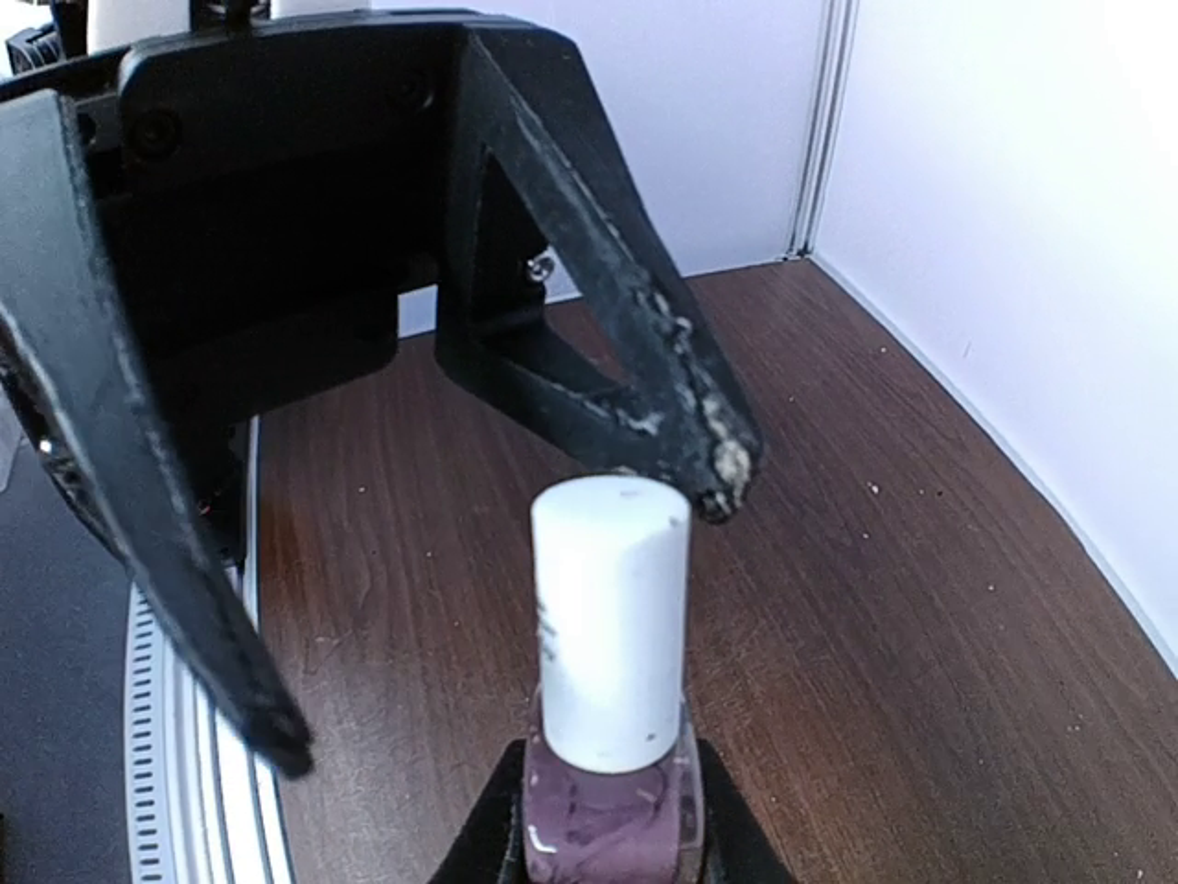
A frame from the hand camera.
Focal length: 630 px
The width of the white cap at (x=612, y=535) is 1.5 cm.
